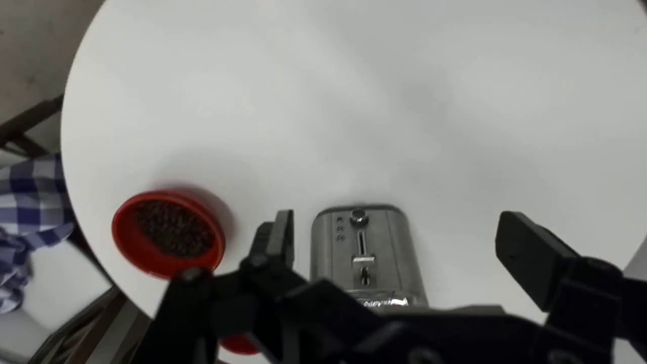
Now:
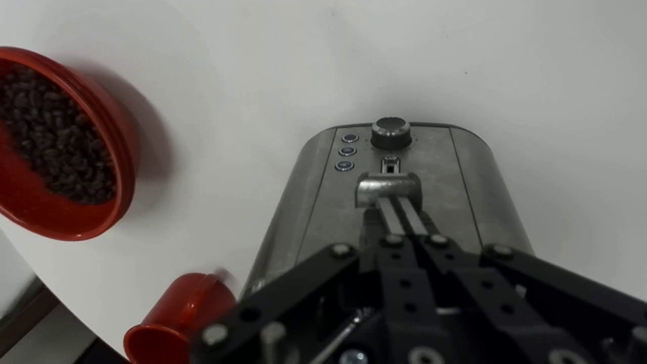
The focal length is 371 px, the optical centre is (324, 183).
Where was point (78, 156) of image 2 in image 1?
[188, 236]
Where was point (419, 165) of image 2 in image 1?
[373, 235]
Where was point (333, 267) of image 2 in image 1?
on the gripper
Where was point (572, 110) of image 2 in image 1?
[444, 196]
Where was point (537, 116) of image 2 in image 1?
[429, 198]
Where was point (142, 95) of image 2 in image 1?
[220, 197]
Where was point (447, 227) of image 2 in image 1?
[388, 270]
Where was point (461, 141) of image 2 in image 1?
[393, 220]
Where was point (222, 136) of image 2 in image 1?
[267, 215]
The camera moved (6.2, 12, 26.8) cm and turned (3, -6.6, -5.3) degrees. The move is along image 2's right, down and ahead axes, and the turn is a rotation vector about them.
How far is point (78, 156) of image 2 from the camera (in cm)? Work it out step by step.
In image 1: (188, 236)
Lens distortion: small
Without the rotation = (188, 236) rotated by (-3, 6.6, 5.3) degrees = (229, 243)
Shift in x = 229 - 78 = 151 px
Pixels from centre = 229 - 324 = -95 px
Depth = (focal length * move right - pixels from centre * move ahead) / shift = (371 * 6.2 - (-95) * 26.8) / 151 = (2300.2 - (-2546)) / 151 = 4846.2 / 151 = 32.1 cm
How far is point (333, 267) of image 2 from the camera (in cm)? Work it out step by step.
In image 1: it moves with the camera, so can't triangulate
Depth: about 11.2 cm
